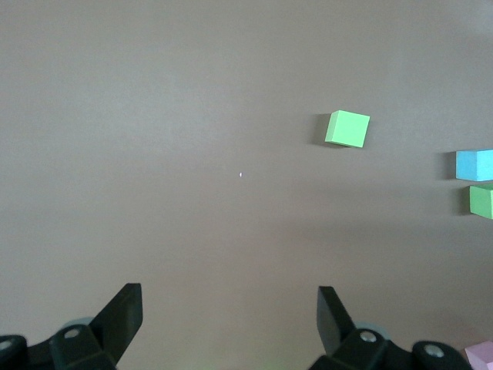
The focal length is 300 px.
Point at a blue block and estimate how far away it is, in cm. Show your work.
Position in the image: (474, 163)
Opposite edges: (474, 150), (474, 180)
Size in pixels = 180 - 150 = 30 px
Actual size: about 5.9 cm
Distance from the camera = focal length * actual size / size in pixels = 300 * 5.9 / 30 = 59.0 cm
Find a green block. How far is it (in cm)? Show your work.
Position in the image: (348, 126)
Opposite edges: (329, 124), (365, 133)
Size in pixels = sqrt((365 - 329)^2 + (133 - 124)^2) = 37 px
Actual size: about 7.0 cm
Distance from the camera = focal length * actual size / size in pixels = 300 * 7.0 / 37 = 56.8 cm
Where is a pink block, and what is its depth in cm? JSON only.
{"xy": [480, 354], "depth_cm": 66.3}
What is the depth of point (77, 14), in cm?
60.7
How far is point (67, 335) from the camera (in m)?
0.10
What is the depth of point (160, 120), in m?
0.63
